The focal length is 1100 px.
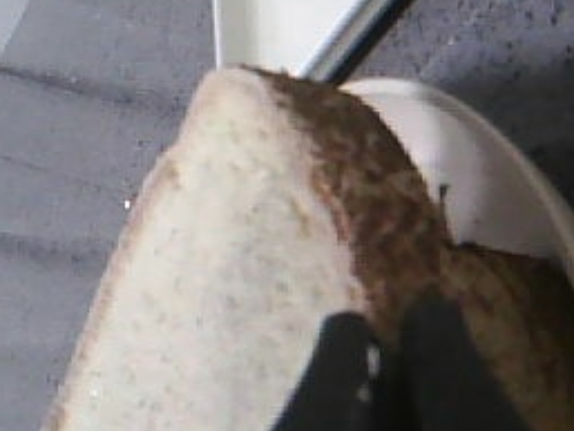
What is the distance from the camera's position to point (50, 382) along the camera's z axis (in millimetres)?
497

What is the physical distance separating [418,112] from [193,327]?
0.202ft

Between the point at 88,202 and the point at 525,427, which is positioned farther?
the point at 88,202

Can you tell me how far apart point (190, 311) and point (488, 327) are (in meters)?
0.05

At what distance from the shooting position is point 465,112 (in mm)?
185

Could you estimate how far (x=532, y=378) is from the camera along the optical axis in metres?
0.16

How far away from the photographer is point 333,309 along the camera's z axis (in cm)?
13.4

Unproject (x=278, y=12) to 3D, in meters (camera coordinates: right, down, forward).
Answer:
(-0.003, -0.063, 0.339)

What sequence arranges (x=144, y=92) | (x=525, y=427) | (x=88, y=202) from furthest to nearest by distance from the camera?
(x=88, y=202)
(x=144, y=92)
(x=525, y=427)

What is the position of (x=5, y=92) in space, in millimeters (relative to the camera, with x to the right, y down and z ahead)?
(-182, -81, 731)

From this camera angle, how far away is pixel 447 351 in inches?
4.01

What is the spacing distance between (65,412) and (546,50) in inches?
4.65

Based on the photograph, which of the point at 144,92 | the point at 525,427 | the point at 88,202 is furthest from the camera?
the point at 88,202

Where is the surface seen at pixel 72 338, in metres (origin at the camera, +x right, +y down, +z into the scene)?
(-0.089, 0.051, 0.483)

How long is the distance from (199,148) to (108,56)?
1.176 feet

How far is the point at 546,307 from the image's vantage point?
0.17 metres

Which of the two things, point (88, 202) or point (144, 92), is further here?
point (88, 202)

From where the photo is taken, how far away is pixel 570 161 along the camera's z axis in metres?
0.20

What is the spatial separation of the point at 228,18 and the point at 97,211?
162mm

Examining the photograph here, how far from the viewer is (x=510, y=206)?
18.6 centimetres

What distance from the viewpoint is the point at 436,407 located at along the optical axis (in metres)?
0.09

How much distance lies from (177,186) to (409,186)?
5.5 centimetres

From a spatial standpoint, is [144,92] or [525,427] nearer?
[525,427]
